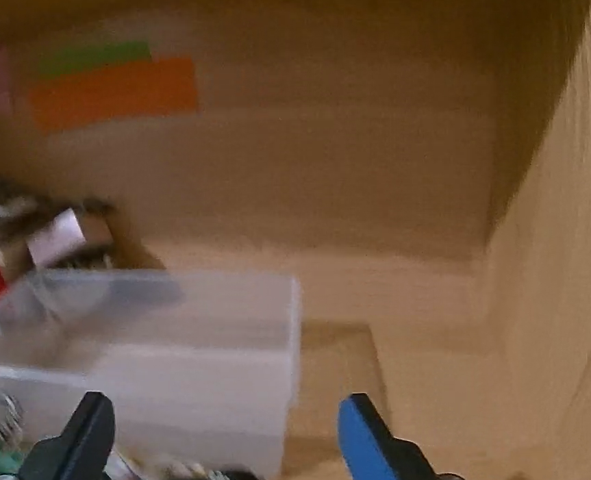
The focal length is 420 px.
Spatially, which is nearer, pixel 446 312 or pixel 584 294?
pixel 584 294

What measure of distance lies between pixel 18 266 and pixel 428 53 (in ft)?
1.600

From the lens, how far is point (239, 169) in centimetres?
44.1

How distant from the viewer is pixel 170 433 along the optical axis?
222 millimetres

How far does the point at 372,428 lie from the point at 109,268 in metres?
0.392

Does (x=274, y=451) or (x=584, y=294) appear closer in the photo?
(x=274, y=451)

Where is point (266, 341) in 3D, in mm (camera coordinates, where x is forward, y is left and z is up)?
(370, 26, -90)

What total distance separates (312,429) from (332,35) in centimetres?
36.0

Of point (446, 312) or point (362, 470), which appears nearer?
point (362, 470)

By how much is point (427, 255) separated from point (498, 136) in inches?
6.09

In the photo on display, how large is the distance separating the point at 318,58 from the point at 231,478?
378mm

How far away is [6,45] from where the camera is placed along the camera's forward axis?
1.273 feet

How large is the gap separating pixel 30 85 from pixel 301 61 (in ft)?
1.032

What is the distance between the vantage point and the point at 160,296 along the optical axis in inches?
14.11

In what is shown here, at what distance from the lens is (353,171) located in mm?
438

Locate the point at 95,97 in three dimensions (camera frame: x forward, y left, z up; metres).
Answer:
(0.416, 0.215, 0.167)

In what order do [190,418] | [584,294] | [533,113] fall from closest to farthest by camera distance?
[190,418] → [584,294] → [533,113]

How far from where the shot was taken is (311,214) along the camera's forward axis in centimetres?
45.3

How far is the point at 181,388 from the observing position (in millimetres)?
319

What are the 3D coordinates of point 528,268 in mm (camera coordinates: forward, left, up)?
(342, -213, -18)

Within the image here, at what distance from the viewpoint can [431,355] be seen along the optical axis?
0.373 m

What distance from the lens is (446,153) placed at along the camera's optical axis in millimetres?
424

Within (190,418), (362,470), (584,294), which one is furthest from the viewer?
(584,294)
